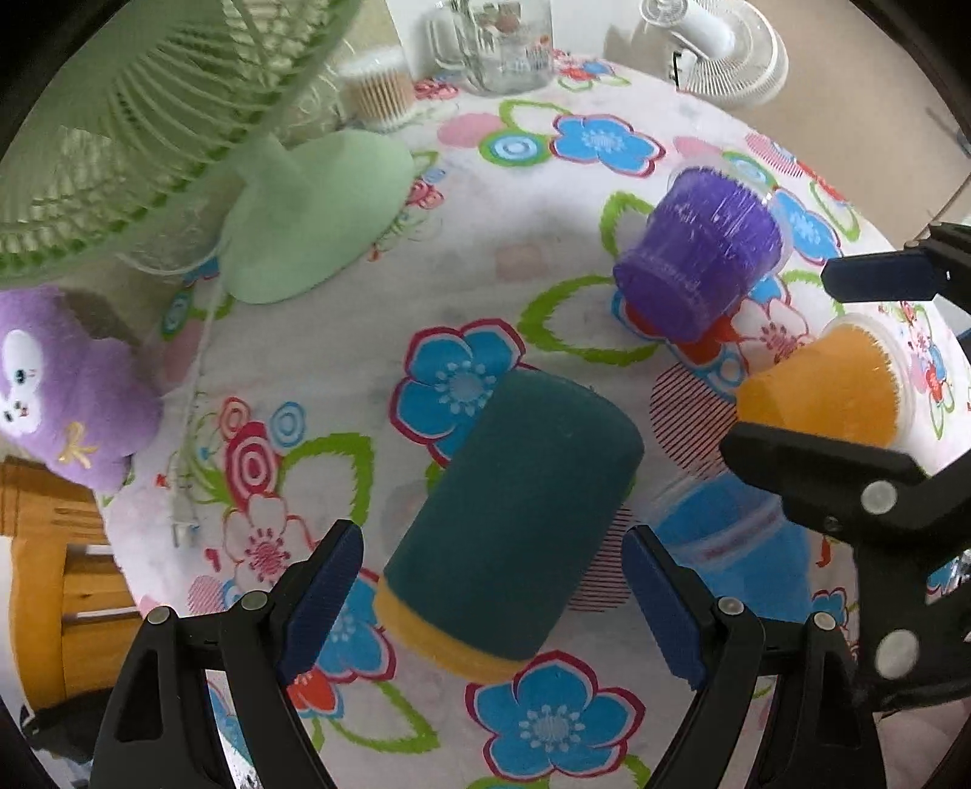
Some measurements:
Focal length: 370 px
Query: If someone at the camera is told to take the leftmost of the two, which do they pick, the dark teal cup at 515,516 or the blue cup at 734,547?
Result: the dark teal cup
Query: Would the blue cup at 734,547 sit on the left once the photo is rotated through 180 degrees?
Result: yes
